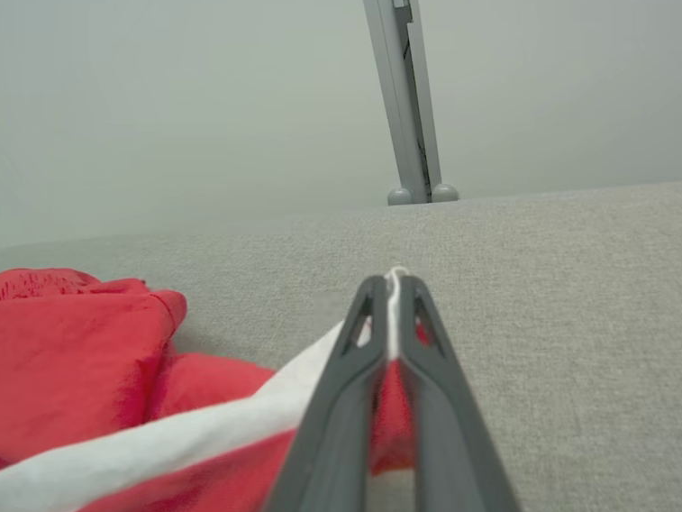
[request] what is distance of point [524, 49] to the camera
(A) 517 millimeters
(B) 314 millimeters
[reply] A
[request] Measure the straight-line distance from point [30, 421] to point [261, 113].
(A) 577 millimeters
(B) 1255 millimeters
[reply] A
[request] What's the z-distance of point [20, 23] from the camera?
(A) 155 millimeters
(B) 258 millimeters
(C) 712 millimeters
(D) 429 millimeters
[reply] C
[request] Could you check which is nearer to the camera, point [99, 59] or point [517, 35]?
(A) point [517, 35]
(B) point [99, 59]
[reply] A
[request] What distance separates point [30, 421] from the camera?
(A) 166 millimeters
(B) 243 millimeters
(C) 356 millimeters
(D) 522 millimeters
[reply] A
